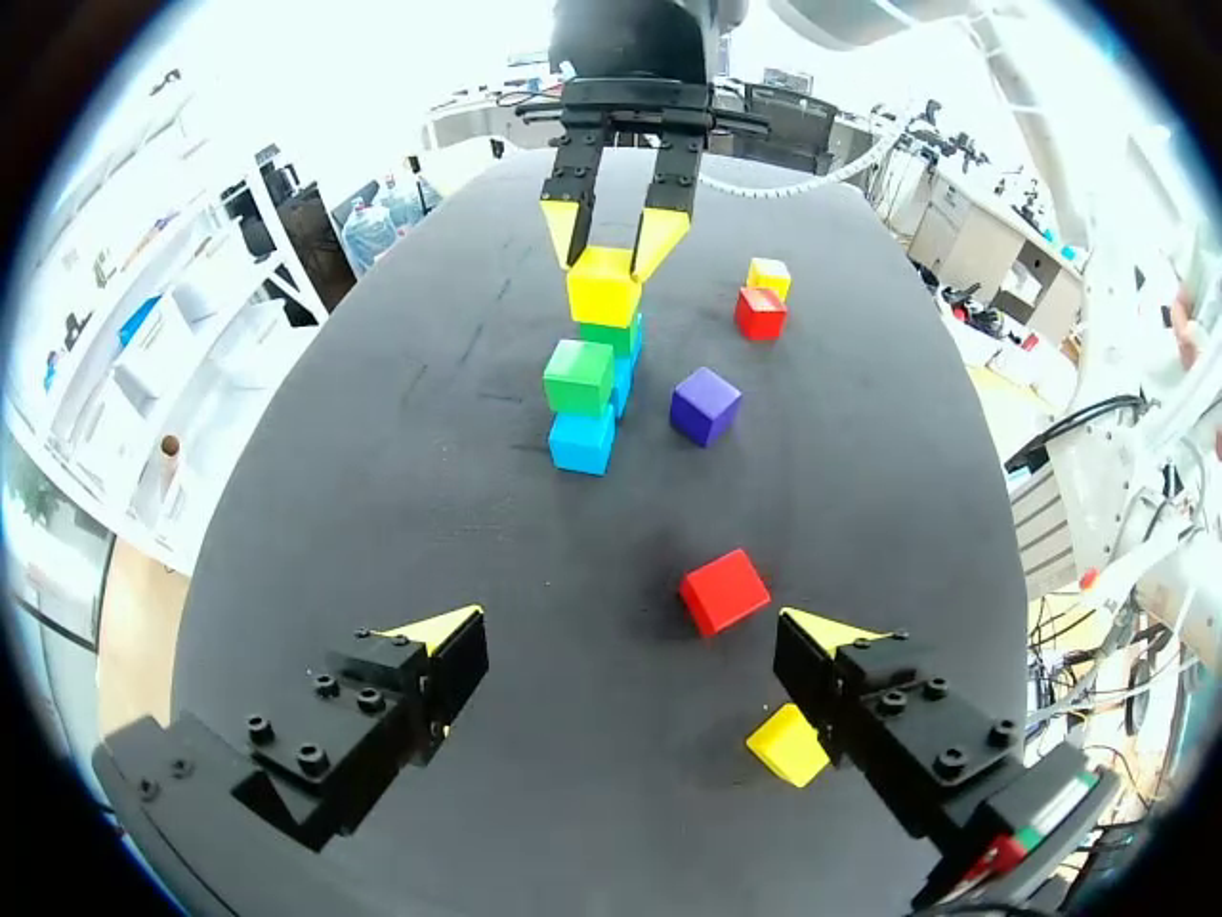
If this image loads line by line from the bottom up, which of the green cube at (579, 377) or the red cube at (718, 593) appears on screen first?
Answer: The red cube
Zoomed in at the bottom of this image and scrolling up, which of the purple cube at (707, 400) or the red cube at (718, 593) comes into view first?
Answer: The red cube
